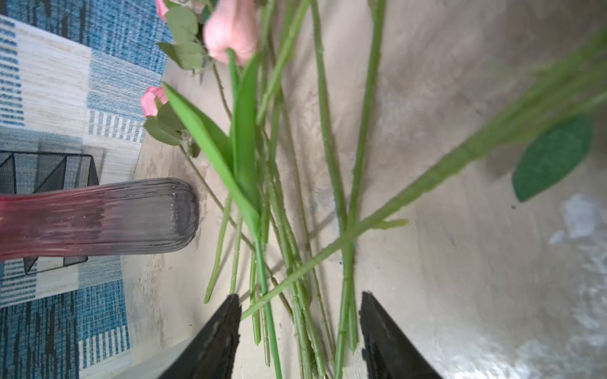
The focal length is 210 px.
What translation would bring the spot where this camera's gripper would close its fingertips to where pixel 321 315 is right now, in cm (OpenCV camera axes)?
(1.7, 4.1, 6.8)

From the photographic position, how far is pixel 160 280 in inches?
17.02

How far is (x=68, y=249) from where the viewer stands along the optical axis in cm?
22.7

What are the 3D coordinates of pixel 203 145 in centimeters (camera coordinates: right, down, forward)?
(-6.2, -2.5, 13.6)

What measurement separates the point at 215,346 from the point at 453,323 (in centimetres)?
11.8

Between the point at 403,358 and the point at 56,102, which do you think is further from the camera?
the point at 56,102

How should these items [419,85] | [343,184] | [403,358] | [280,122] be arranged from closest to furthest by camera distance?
[403,358] < [419,85] < [343,184] < [280,122]

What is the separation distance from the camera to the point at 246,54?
0.141 m

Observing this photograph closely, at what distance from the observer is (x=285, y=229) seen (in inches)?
7.04

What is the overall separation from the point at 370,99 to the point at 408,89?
0.022 metres

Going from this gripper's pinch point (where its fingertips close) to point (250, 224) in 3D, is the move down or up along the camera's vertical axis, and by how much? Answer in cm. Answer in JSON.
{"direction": "up", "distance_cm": 2.6}

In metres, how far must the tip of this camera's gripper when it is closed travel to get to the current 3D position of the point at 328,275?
0.072

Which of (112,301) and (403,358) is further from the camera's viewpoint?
(112,301)

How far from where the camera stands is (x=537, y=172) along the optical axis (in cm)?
9.1

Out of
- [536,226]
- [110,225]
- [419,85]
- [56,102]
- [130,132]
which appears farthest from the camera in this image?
[130,132]

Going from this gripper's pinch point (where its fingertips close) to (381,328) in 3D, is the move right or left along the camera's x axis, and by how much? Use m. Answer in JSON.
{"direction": "right", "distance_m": 0.029}

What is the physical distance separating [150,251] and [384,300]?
0.294 m

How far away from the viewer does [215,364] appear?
69 millimetres

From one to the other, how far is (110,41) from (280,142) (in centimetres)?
43.1

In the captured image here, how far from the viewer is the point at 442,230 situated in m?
0.116

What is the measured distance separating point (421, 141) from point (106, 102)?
61.0 centimetres

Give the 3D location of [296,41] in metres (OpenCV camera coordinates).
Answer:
(-0.003, -0.119, 0.186)

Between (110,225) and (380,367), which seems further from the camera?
(110,225)

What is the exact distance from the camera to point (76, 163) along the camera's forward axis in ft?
1.639

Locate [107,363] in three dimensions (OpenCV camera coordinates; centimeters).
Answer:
(-56.2, 48.1, 62.0)

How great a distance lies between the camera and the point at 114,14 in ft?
1.187

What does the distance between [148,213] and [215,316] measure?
0.246m
